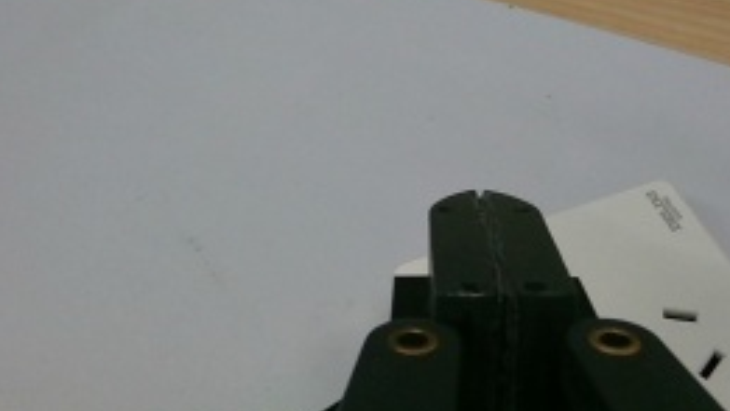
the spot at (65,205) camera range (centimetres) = 26.1
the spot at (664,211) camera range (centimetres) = 16.0
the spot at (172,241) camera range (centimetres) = 23.3
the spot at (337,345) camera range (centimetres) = 18.8
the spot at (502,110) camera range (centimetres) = 23.5
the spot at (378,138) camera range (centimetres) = 24.1
